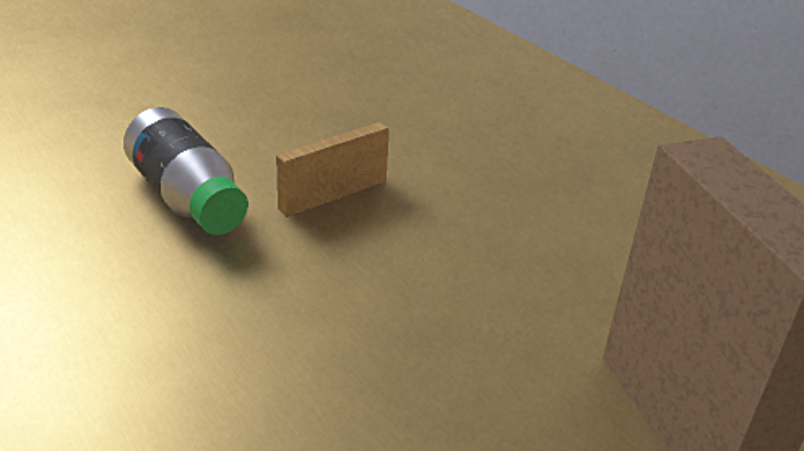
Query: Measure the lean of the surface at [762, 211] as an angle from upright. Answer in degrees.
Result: 90
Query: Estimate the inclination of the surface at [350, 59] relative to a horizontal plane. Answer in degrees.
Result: 0
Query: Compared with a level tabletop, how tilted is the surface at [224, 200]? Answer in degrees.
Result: 90
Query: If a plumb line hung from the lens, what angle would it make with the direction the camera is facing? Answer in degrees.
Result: 53
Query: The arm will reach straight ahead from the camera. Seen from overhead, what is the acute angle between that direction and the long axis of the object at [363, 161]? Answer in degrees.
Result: 51
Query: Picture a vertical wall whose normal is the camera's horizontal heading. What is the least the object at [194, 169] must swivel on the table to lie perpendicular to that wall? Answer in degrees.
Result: 40
